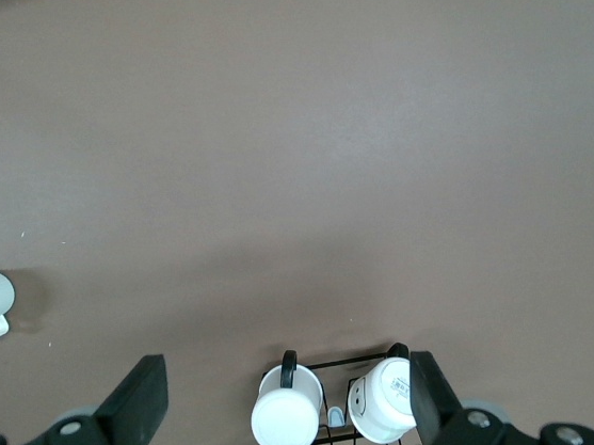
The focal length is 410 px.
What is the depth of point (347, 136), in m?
0.639
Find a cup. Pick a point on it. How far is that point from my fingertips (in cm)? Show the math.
Where the fingertips would meet: at (289, 360), depth ≈ 16.4 cm
Cup: at (286, 411), depth ≈ 51.3 cm
Ahead = object depth - fingertip depth = 51.3 - 16.4 = 34.9 cm
Right of the fingertips ≈ -2.7 cm
Down from the fingertips ≈ 19.2 cm
Total distance = √(ahead² + right² + down²) = √(34.9² + (-2.7)² + 19.2²) = 39.9 cm
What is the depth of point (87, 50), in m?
0.633
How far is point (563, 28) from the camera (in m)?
0.621
